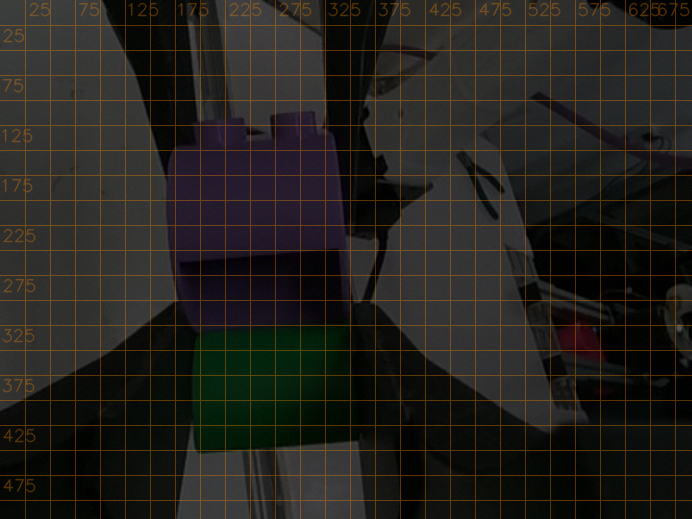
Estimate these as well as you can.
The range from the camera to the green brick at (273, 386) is 127mm.
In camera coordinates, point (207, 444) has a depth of 128mm.
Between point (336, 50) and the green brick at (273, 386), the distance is 70mm.
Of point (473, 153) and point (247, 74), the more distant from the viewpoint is point (473, 153).
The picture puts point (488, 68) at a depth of 432mm.
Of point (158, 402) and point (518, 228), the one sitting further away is point (518, 228).
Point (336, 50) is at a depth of 140mm.
